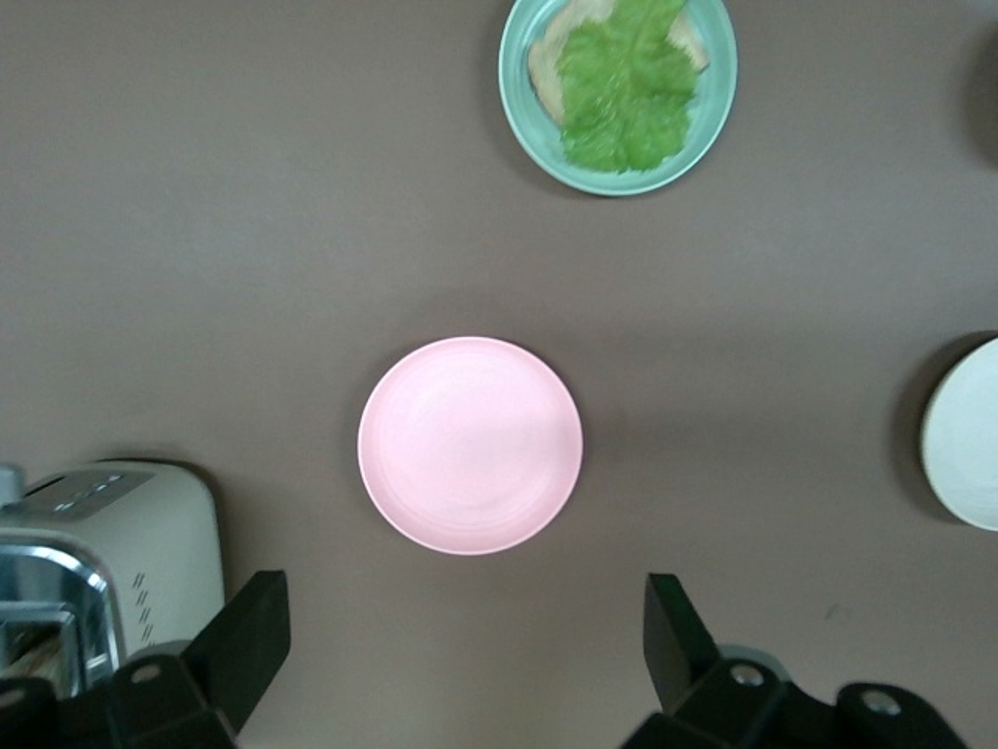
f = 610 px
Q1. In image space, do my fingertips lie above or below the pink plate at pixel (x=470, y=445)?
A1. below

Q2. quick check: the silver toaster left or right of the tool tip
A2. left

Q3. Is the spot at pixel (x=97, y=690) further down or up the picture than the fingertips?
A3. down

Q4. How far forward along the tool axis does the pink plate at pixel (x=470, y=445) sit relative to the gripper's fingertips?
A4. 15.5 in

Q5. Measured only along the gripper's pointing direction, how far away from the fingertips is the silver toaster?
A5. 8.8 in

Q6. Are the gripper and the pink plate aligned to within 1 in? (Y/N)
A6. N

